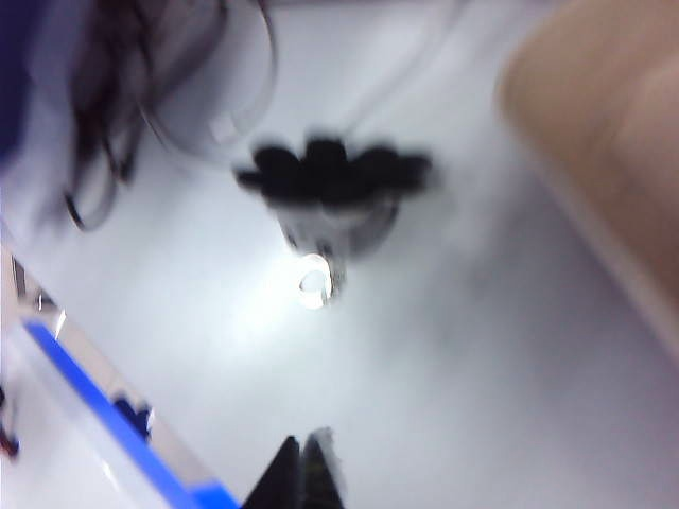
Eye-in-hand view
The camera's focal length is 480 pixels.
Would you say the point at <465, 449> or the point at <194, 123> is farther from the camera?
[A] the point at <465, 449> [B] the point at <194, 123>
[B]
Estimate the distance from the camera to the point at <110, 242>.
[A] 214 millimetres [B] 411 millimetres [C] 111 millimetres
[B]
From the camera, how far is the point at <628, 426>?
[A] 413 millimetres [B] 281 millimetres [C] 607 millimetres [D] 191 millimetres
[D]
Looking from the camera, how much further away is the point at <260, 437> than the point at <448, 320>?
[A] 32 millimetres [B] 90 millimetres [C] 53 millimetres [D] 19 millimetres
[C]
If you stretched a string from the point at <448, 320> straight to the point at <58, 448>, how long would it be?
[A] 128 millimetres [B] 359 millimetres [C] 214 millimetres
[B]
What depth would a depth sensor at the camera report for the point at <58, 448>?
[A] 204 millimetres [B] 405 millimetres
[B]
